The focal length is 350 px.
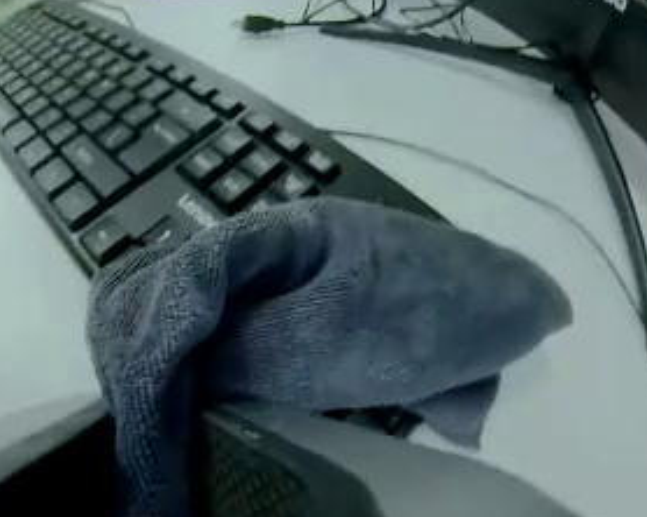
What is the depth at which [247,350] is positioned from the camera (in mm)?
106

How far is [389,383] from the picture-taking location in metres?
0.133

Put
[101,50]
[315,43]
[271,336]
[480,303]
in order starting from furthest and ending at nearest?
[315,43], [101,50], [480,303], [271,336]

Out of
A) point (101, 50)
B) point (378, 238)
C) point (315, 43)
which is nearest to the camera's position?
point (378, 238)

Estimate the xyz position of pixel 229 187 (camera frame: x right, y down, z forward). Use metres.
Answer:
(-0.040, -0.031, 0.150)

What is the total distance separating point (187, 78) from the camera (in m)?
0.179

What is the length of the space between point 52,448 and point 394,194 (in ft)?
0.531

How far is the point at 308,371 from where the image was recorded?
0.115 m

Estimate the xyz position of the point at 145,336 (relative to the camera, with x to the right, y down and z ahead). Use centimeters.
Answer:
(-4.6, 2.3, 8.7)

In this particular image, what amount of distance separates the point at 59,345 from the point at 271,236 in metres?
0.097

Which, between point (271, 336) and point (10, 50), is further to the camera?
point (10, 50)

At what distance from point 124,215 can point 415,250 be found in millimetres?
118

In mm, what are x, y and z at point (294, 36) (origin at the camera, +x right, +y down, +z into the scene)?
(-11, -182, 266)

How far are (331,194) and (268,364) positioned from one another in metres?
0.083

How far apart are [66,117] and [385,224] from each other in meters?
0.176

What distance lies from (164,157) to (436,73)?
22.6 cm

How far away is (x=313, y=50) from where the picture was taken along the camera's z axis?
258mm

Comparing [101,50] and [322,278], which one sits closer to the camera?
[322,278]

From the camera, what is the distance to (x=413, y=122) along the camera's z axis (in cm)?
23.2

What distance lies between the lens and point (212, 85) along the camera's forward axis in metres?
0.180

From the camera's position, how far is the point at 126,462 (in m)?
0.082

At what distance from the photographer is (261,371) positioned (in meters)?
0.108

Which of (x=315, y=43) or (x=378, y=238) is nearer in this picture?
(x=378, y=238)
